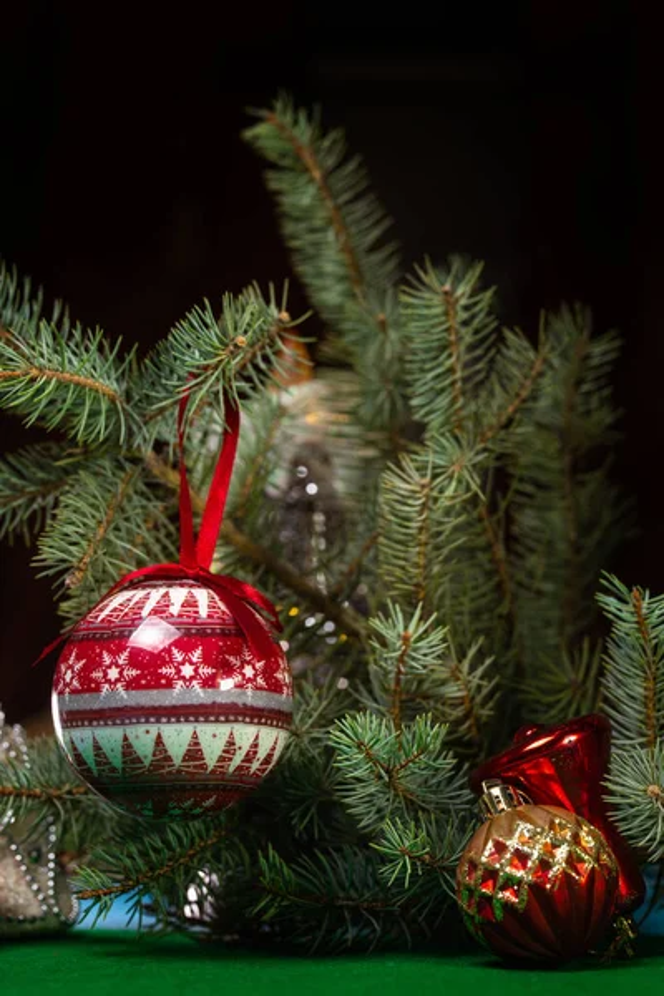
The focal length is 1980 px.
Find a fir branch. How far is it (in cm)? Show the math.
Pixel: (561, 498)
Opposite edges: (541, 717), (578, 309)
Size in pixels = sqrt((578 - 541)**2 + (717 - 309)**2) = 410 px
Physical size ~ 17.7 cm
Depth = focal length * physical size / size in pixels = 1980 * 17.7 / 410 = 85.5 cm
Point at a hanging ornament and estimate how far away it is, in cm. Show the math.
Pixel: (176, 678)
Opposite edges: (150, 814), (226, 405)
Size in pixels = sqrt((226 - 150)**2 + (814 - 405)**2) = 416 px
Physical size ~ 13.7 cm
Depth = focal length * physical size / size in pixels = 1980 * 13.7 / 416 = 65.2 cm
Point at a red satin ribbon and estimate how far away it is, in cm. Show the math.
Pixel: (206, 545)
Opposite edges: (186, 395), (259, 658)
Size in pixels = sqrt((259 - 186)**2 + (658 - 395)**2) = 273 px
Physical size ~ 9.5 cm
Depth = focal length * physical size / size in pixels = 1980 * 9.5 / 273 = 68.9 cm
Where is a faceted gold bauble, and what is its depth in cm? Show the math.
Pixel: (537, 883)
Opposite edges: (458, 869), (615, 898)
Size in pixels = sqrt((615 - 458)**2 + (898 - 869)**2) = 160 px
Physical size ~ 5.2 cm
Depth = focal length * physical size / size in pixels = 1980 * 5.2 / 160 = 64.3 cm
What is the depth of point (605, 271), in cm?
93.7
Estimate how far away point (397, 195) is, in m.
1.067
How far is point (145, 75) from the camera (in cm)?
97.9
